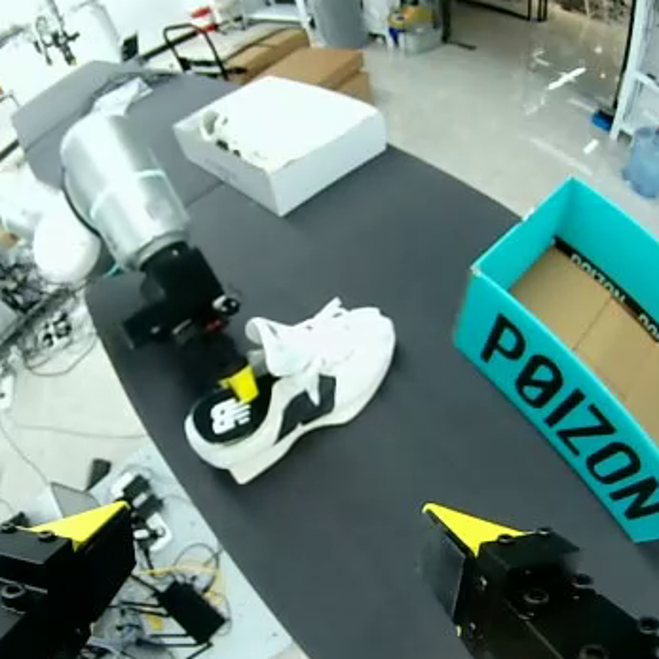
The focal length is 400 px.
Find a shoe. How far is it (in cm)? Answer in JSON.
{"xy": [327, 359], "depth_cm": 45.8}
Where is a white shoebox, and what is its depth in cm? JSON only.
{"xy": [289, 139], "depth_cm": 65.8}
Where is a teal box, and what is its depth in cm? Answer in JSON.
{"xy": [538, 388], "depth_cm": 39.6}
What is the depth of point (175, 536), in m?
1.133
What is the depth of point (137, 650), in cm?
84.6
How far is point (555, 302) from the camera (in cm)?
49.7
